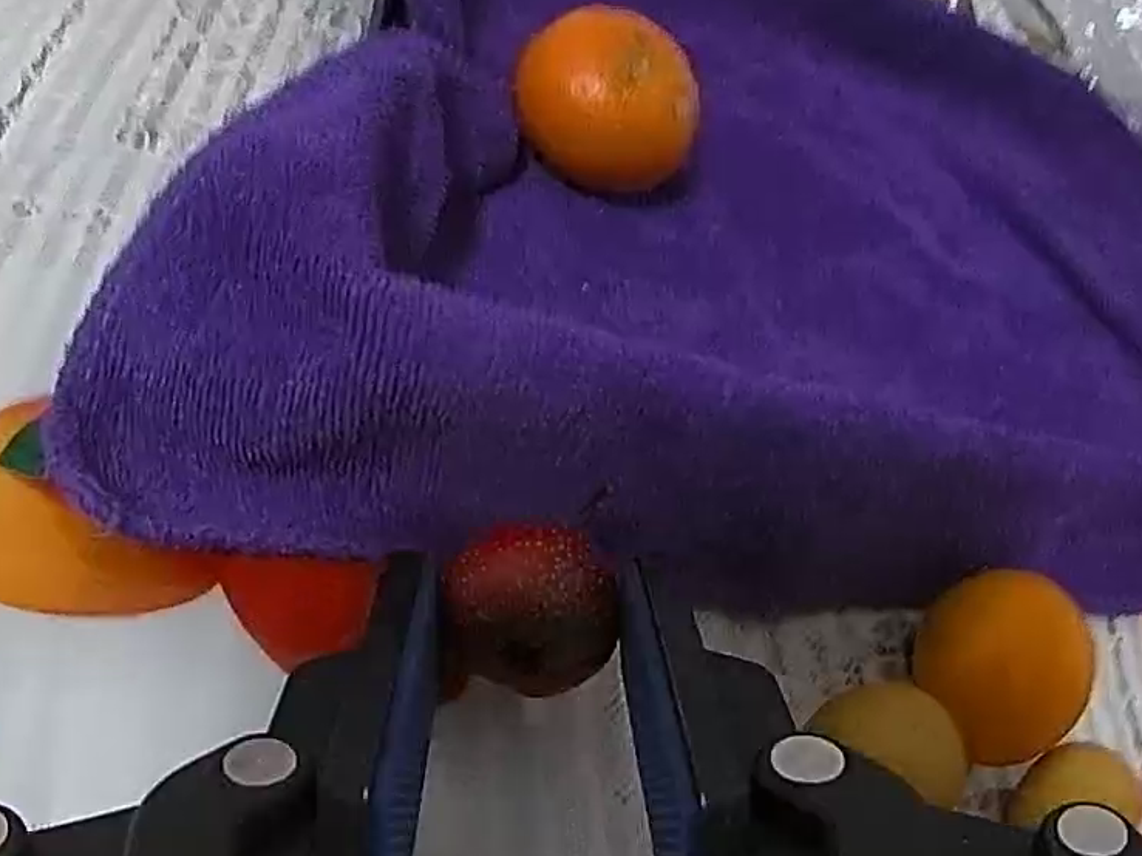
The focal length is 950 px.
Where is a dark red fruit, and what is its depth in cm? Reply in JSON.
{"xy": [529, 601], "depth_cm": 11.6}
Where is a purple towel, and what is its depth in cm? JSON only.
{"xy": [881, 349], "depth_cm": 20.8}
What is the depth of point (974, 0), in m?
0.340
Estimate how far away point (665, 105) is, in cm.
19.4
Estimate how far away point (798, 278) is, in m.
0.214
